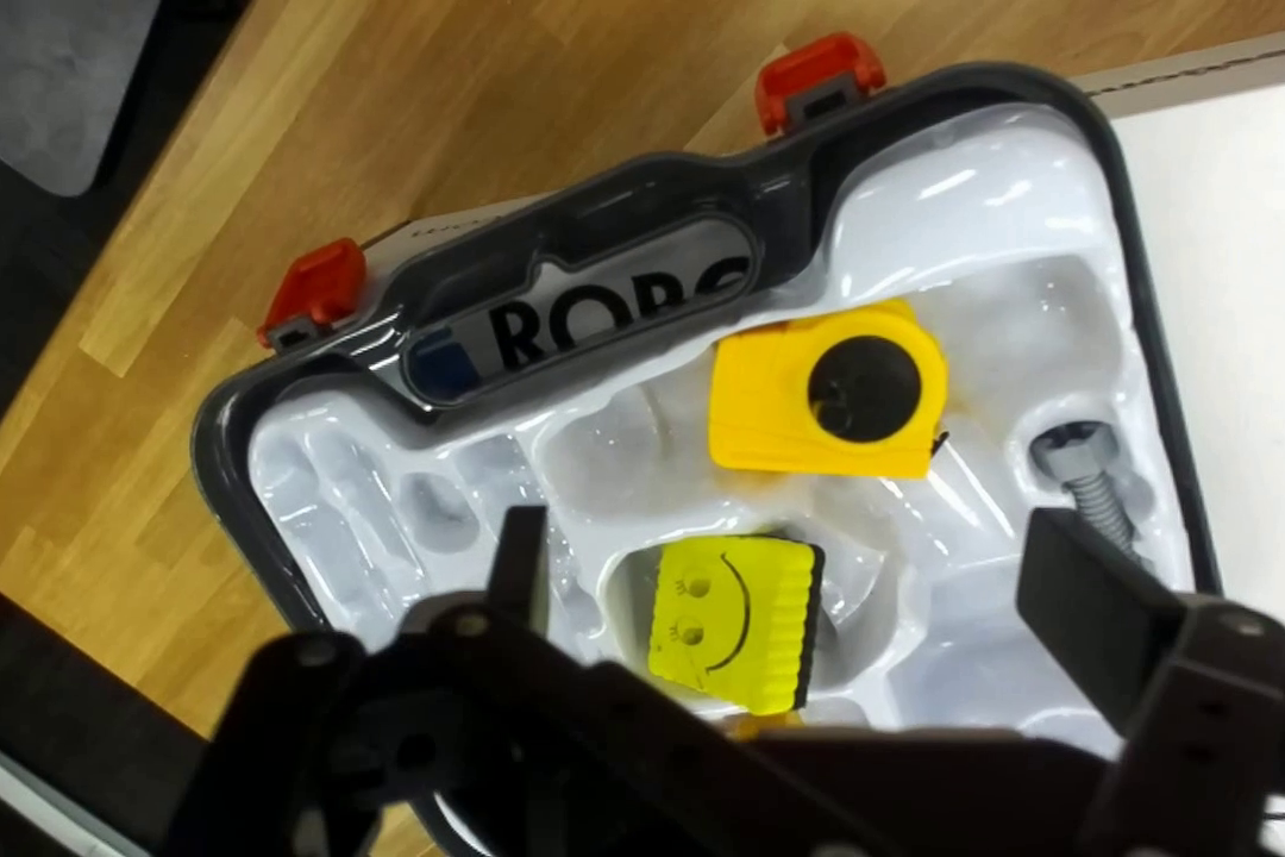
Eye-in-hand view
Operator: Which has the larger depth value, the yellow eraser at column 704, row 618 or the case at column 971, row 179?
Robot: yellow eraser
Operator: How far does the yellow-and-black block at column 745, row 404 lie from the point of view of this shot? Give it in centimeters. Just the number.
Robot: 23.8
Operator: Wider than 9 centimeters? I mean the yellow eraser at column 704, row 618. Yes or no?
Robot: no
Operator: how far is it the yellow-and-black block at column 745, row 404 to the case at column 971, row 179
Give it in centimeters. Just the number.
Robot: 7.8
